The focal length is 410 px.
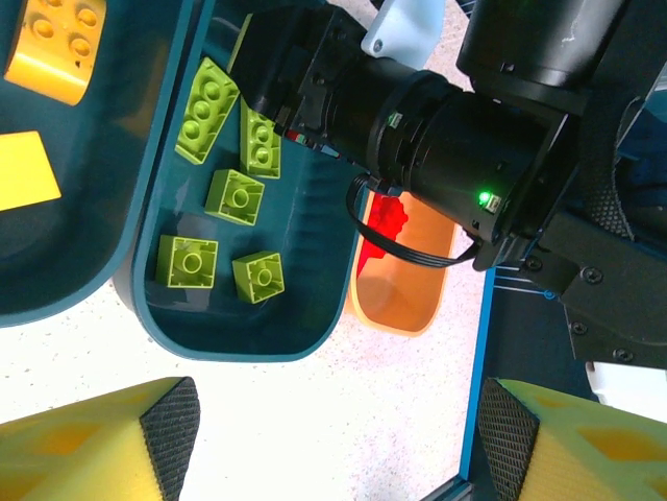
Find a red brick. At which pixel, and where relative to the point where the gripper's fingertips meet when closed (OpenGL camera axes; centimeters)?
[389, 222], offset (5.7, 6.3, -33.4)

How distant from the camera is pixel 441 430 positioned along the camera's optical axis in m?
0.624

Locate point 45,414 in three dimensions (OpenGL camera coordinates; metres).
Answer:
(-0.050, -0.029, -0.070)

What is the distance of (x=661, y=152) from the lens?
5.86 inches

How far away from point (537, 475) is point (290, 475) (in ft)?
1.195

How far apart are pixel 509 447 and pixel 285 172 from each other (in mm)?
289

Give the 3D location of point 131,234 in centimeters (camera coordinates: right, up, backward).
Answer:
(-9.5, 0.7, -19.1)

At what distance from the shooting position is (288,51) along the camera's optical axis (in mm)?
213

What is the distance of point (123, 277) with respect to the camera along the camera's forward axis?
0.690 ft

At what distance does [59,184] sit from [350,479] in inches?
16.27

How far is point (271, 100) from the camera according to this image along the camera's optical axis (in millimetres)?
221

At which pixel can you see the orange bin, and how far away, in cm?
(400,292), 46.4 cm

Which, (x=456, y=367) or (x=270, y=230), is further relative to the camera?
(x=456, y=367)

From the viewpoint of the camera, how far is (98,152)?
22.1 cm

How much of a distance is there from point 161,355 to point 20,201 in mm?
134

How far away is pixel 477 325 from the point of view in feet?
2.290

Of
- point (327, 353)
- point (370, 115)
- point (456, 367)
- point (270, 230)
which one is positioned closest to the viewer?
point (370, 115)

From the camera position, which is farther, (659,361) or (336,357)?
(336,357)

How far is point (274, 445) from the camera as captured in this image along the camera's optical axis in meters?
0.362
